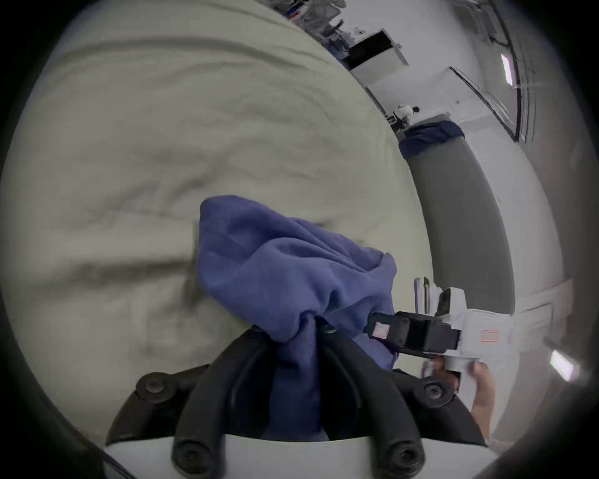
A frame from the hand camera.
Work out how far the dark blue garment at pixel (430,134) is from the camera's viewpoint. In this image, the depth of the dark blue garment at pixel (430,134) is roughly 86.5 cm.
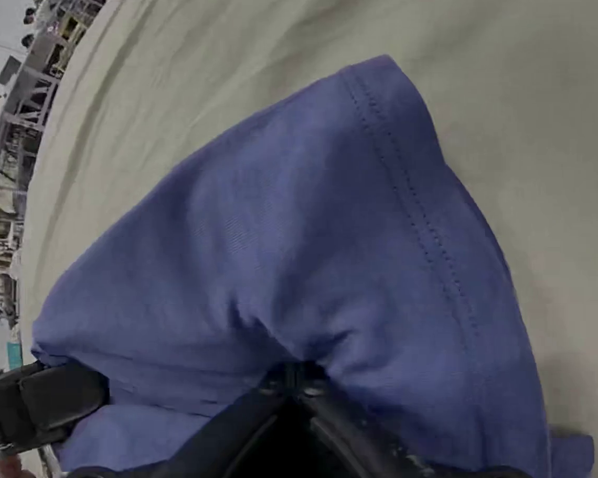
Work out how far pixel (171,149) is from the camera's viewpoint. In this image, the depth of pixel (171,149) is roughly 18.6 cm.
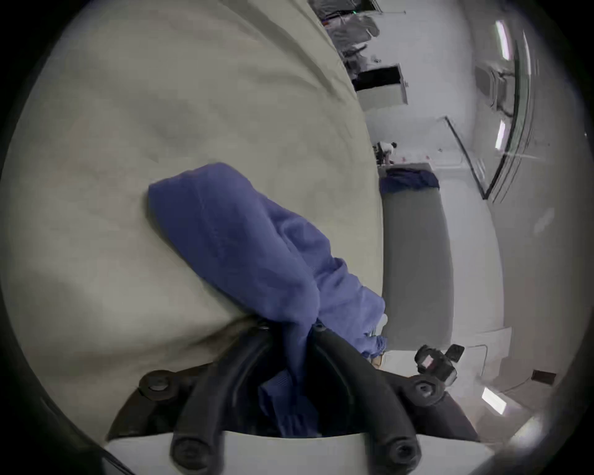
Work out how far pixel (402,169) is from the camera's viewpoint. In this image, the depth of pixel (402,169) is roughly 122.0 cm.
